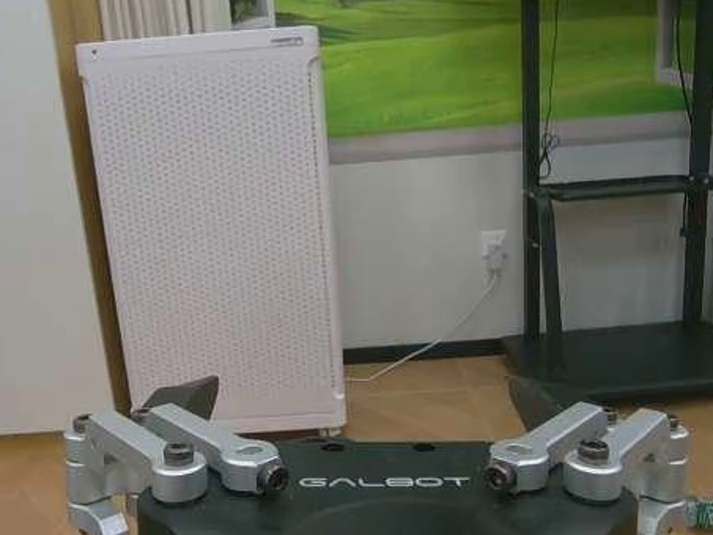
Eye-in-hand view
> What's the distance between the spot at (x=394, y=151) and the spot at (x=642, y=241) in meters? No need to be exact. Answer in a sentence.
Between the spot at (x=394, y=151) and the spot at (x=642, y=241), the distance is 0.9 m.
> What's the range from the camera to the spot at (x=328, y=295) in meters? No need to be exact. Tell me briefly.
The spot at (x=328, y=295) is at a depth of 1.5 m.
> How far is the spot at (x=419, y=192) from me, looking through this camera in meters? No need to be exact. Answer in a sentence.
The spot at (x=419, y=192) has a depth from the camera of 2.0 m.
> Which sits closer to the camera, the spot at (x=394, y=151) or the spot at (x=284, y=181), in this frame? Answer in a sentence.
Out of the spot at (x=394, y=151) and the spot at (x=284, y=181), closest to the camera is the spot at (x=284, y=181).
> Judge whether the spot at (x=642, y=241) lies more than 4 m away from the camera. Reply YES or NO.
NO
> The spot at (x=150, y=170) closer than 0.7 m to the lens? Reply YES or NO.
NO
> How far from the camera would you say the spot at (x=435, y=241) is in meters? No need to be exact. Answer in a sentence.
In this image, the depth of the spot at (x=435, y=241) is roughly 2.0 m.
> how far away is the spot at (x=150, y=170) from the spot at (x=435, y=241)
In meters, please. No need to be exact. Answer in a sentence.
The direct distance between the spot at (x=435, y=241) and the spot at (x=150, y=170) works out to 1.0 m.
